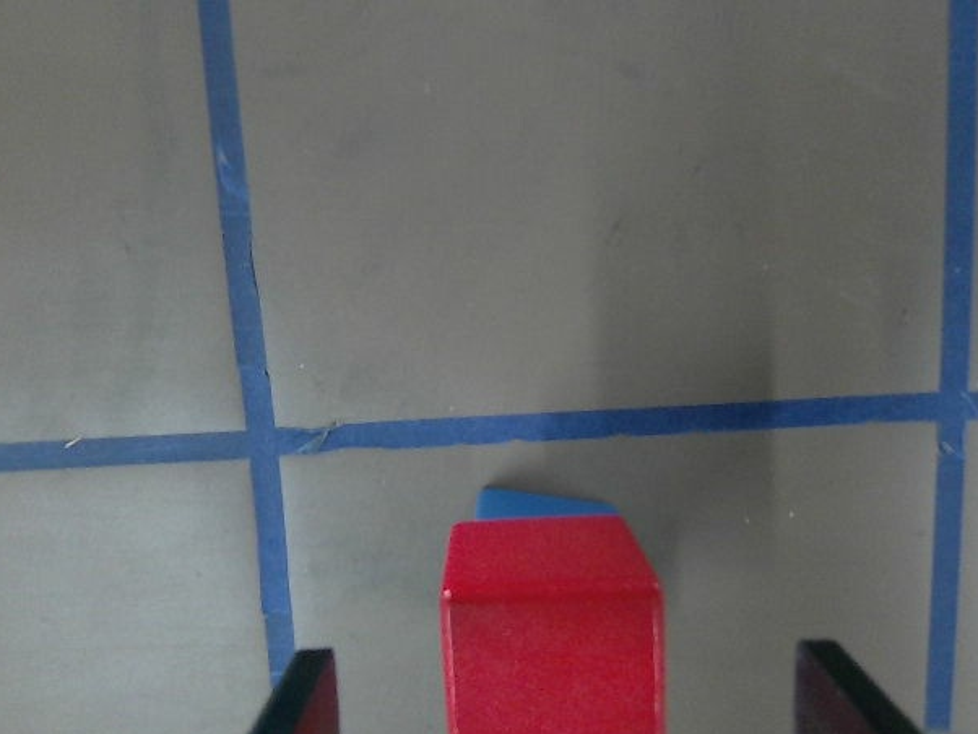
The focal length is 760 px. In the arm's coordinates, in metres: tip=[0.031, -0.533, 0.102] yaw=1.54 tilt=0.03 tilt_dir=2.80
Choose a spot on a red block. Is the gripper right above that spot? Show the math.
Red block: pixel (551, 601)
Spot straight below the gripper: (557, 644)
Error right in the image ≈ -0.001 m
Error up in the image ≈ 0.010 m
Image right, in the arm's axes = (cos(yaw), sin(yaw)) = (cos(1.54), sin(1.54)) = (0.031, 1.000)
Image up, in the arm's axes = (-sin(yaw), cos(yaw)) = (-1.000, 0.031)
Move = error right × image right + error up × image up = -0.001 × (0.031, 1.000) + 0.010 × (-1.000, 0.031) = (-0.010, -0.001) m
Target = tip + move = (0.031, -0.533) + (-0.010, -0.001) = (0.021, -0.534) m
Length of the move = √((-0.010)² + (-0.001)²) = 0.010 m
Lined up (within 0.02 m)? 0.010 < 0.02, so yes
